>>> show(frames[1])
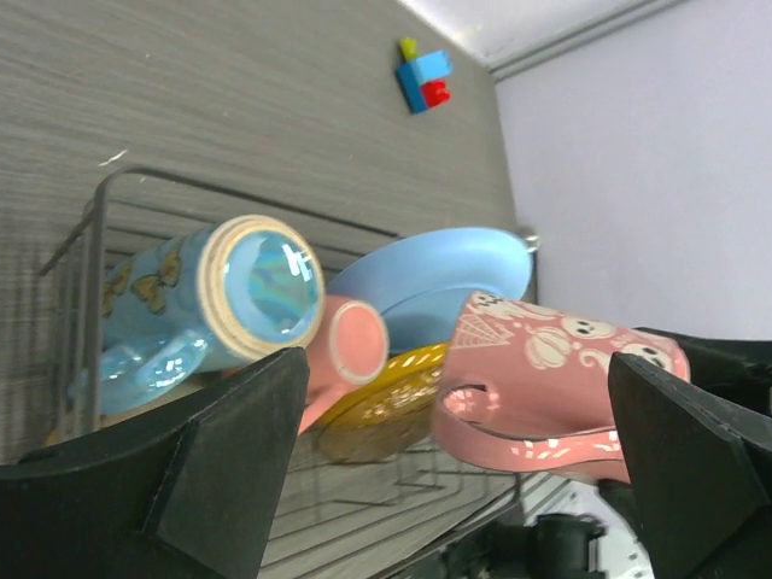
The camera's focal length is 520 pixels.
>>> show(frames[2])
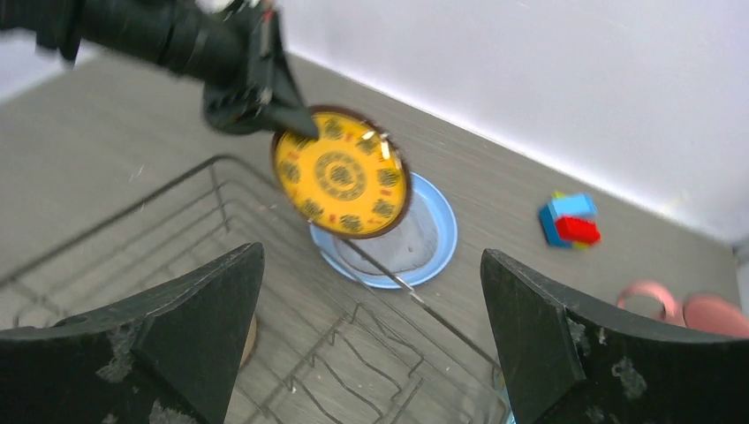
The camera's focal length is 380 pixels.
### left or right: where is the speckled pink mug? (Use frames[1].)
Right

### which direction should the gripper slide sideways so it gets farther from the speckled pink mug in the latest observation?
Left

